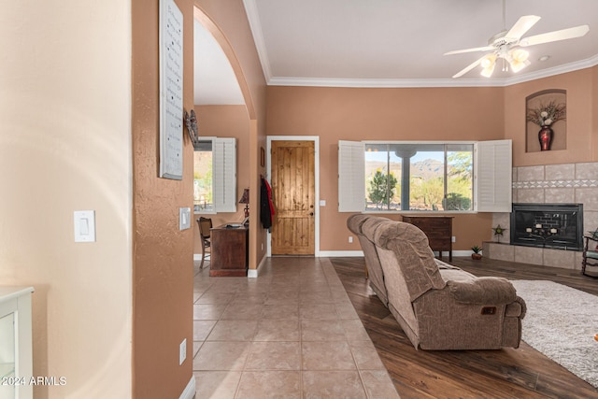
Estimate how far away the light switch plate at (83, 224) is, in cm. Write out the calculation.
Opposite edges: (84, 210), (84, 242)
Physical size ≈ 13.4 cm
Size in the image = 242 - 210 = 32 px
Focal length ≈ 280 px
Depth = focal length · physical size / size in the image = 280 · 13.4 / 32 = 117.2 cm
